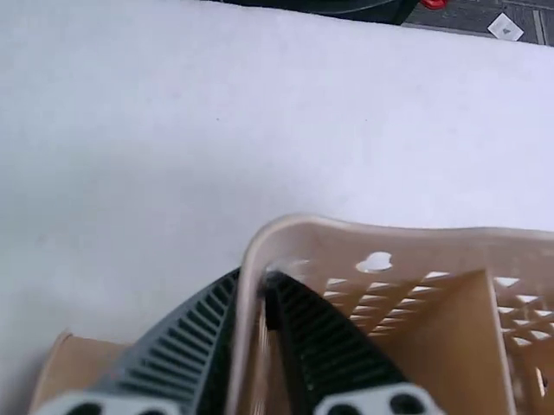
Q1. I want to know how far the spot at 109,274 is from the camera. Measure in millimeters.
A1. 241

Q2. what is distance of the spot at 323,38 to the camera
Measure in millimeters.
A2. 271

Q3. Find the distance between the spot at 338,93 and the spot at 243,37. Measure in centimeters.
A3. 7.5

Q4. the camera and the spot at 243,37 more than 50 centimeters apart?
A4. No

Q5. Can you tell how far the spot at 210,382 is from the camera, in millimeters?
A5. 87

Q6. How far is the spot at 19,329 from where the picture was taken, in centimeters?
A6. 23.3

